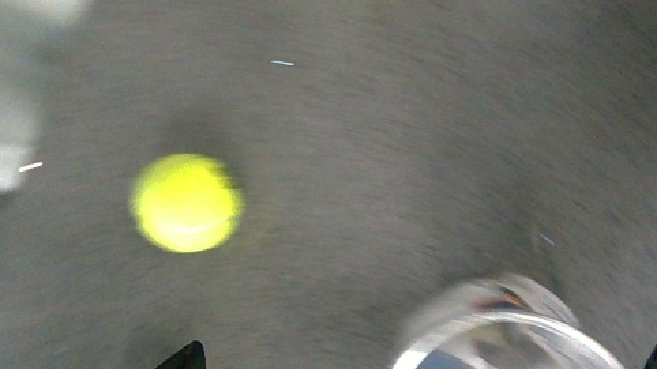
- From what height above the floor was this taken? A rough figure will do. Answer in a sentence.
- It's 36 centimetres up.
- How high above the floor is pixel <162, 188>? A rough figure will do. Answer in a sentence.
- It's 6 centimetres up.
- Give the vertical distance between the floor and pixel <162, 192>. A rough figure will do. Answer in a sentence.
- Its height is 6 centimetres.
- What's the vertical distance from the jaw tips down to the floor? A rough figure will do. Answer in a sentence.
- The drop is 26 centimetres.
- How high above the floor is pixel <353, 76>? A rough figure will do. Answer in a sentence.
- It's 0 centimetres up.
